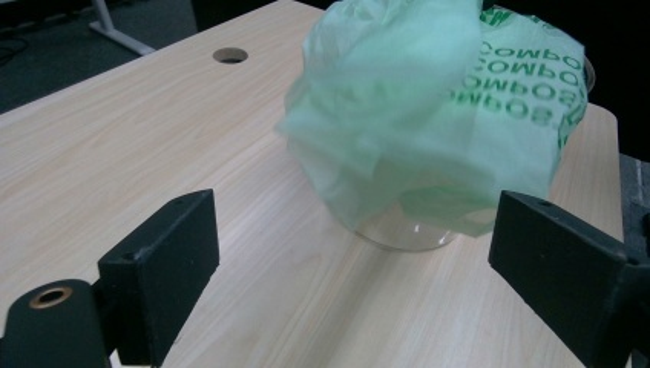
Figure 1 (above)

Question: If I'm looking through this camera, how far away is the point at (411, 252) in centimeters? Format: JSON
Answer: {"value_cm": 28.8}

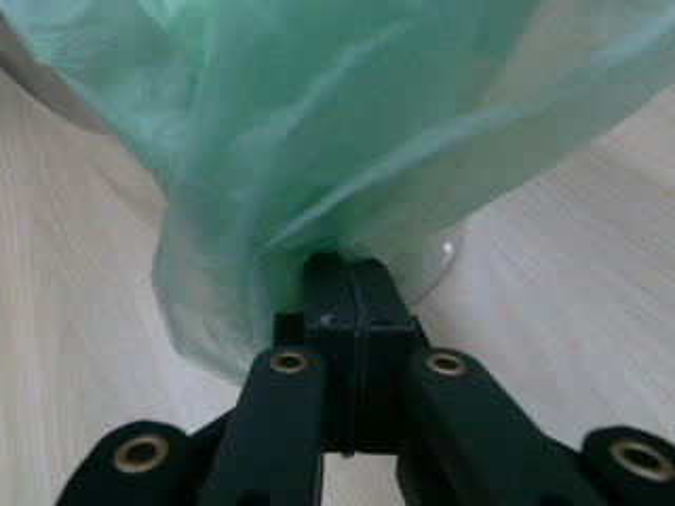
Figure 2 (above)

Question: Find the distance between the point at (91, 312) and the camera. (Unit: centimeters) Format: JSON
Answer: {"value_cm": 21.8}

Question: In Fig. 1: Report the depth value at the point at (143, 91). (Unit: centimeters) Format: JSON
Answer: {"value_cm": 40.3}

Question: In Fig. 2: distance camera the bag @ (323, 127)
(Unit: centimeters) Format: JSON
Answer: {"value_cm": 9.1}

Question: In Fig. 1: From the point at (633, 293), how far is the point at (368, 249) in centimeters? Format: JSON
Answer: {"value_cm": 23.3}

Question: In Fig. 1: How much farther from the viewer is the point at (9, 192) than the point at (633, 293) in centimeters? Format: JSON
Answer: {"value_cm": 22.9}

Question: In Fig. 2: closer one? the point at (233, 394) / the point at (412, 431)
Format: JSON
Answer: {"value": "point at (412, 431)"}

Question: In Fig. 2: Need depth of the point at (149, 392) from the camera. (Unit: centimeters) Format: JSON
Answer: {"value_cm": 19.5}

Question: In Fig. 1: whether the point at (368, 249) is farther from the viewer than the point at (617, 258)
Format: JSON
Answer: {"value": true}

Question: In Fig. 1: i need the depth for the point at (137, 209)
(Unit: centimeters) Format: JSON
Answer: {"value_cm": 28.8}

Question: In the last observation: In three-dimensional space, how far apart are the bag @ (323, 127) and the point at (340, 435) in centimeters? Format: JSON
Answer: {"value_cm": 5.8}

